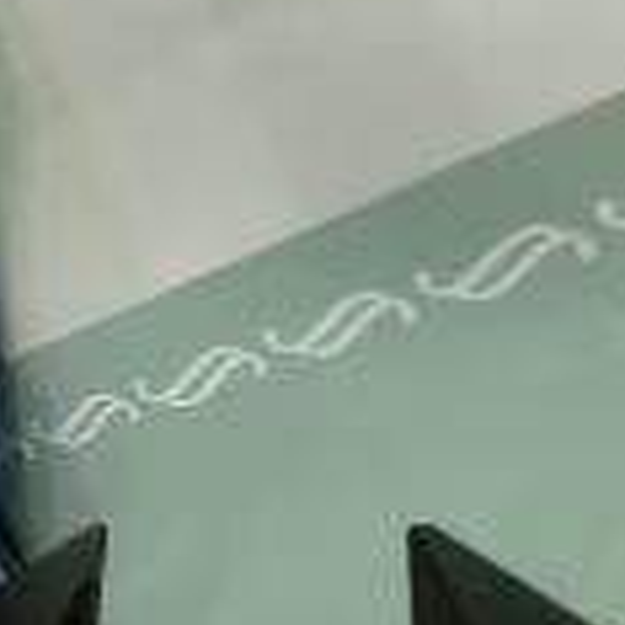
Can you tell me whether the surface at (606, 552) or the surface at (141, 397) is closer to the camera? the surface at (606, 552)
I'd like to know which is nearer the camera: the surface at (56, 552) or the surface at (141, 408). the surface at (56, 552)
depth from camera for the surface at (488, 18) 19.7 cm
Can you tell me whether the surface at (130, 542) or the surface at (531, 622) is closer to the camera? the surface at (531, 622)
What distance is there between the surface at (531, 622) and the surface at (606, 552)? 5.7 cm
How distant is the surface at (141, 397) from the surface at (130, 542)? 3.7 cm
